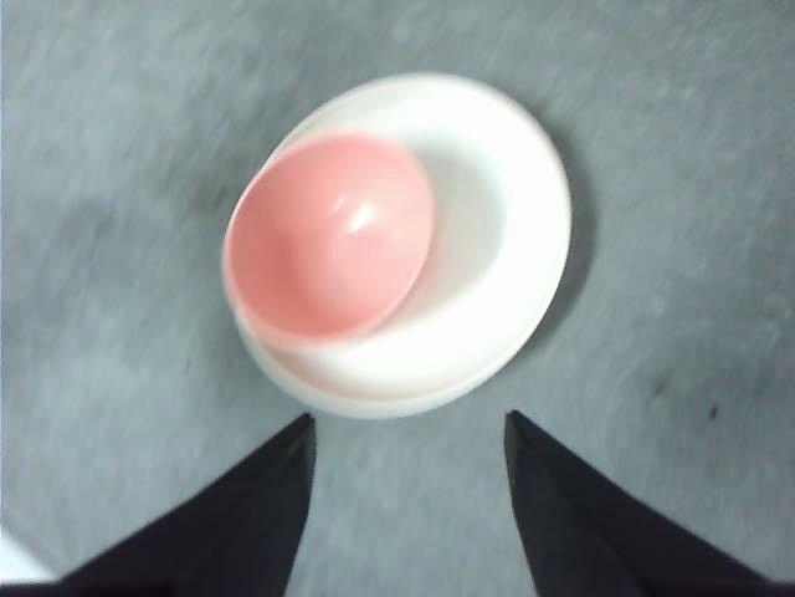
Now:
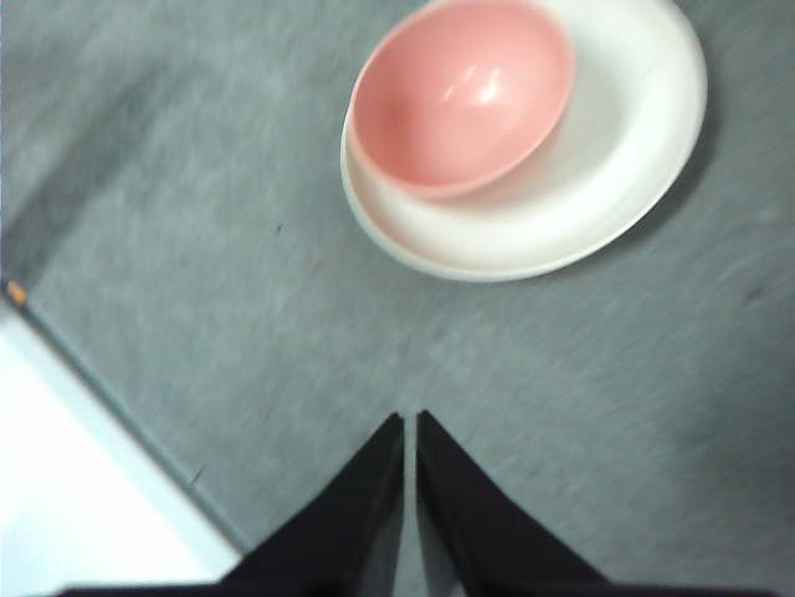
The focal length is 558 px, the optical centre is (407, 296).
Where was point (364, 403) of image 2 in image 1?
hidden
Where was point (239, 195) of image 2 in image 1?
[145, 334]
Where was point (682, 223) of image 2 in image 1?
[577, 323]
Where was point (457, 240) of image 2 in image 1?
[364, 365]
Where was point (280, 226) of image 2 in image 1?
[189, 364]
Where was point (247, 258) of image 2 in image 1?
[161, 402]
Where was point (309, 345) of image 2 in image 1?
hidden
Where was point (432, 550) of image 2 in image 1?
on the gripper
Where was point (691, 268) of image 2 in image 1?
[592, 371]
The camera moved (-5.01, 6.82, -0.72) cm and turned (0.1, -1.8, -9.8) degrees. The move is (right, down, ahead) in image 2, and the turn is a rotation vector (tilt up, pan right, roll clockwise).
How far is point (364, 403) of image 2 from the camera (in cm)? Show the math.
In image 1: hidden, so can't triangulate
Estimated depth ≈ 31.6 cm
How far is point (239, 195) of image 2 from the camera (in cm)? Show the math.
In image 1: (145, 334)
Lens distortion: small
With the camera's turn undone = (145, 334) rotated by (-0.1, 1.8, 9.8) degrees = (163, 291)
Shift in y = 291 - 195 = 96 px
Pixels from centre = 291 - 296 = -5 px
Depth = (focal length · move down - pixels from centre · move ahead) / shift = (558 · 6.82 - (-5) · (-0.72)) / 96 = (3805.56 - 3.6) / 96 = 3801.96 / 96 = 39.6 cm
